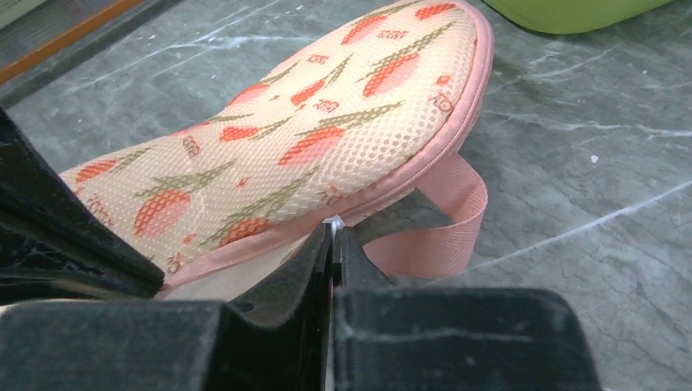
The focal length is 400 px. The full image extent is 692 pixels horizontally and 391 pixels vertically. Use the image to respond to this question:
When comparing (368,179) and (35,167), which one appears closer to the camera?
(35,167)

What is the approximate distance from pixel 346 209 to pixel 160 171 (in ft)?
0.31

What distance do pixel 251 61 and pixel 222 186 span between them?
18.7 cm

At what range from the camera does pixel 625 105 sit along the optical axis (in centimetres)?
23.6

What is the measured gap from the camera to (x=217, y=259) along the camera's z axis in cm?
15.7

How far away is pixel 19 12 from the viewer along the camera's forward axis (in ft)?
1.31

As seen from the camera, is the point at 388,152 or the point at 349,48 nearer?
the point at 388,152

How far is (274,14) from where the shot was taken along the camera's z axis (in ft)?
1.14

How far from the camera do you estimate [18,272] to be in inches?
3.98

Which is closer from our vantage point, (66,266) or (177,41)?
(66,266)

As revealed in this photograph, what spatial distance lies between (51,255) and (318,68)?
154 mm

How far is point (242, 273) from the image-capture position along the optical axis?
16.1cm

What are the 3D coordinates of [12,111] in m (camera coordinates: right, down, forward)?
(-0.304, -0.077, 0.361)

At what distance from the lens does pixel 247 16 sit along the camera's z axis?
1.168 feet

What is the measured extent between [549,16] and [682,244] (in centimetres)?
15.5

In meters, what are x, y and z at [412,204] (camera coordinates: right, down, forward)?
(0.039, 0.005, 0.234)

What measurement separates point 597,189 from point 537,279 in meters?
0.06

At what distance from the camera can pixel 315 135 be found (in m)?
0.17

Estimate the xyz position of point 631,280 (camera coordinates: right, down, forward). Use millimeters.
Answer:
(139, 41, 191)

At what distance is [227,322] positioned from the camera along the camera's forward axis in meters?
0.04

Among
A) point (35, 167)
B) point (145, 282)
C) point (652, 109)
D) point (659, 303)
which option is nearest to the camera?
point (35, 167)

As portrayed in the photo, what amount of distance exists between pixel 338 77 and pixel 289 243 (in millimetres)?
91

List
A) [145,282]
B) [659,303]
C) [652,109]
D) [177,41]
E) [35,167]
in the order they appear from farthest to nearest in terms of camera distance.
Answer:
1. [177,41]
2. [652,109]
3. [659,303]
4. [145,282]
5. [35,167]
